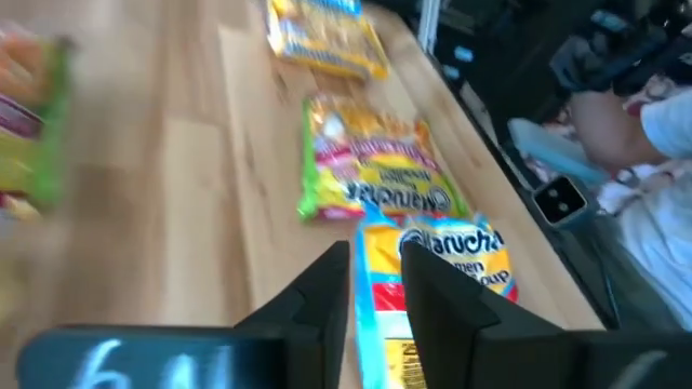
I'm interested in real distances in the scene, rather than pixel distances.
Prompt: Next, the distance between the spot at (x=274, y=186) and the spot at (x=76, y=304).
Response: around 12.9 cm

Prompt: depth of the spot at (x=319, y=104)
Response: around 28.0 cm

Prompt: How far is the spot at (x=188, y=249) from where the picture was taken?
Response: around 19.4 cm

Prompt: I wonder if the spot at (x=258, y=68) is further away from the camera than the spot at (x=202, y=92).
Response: yes

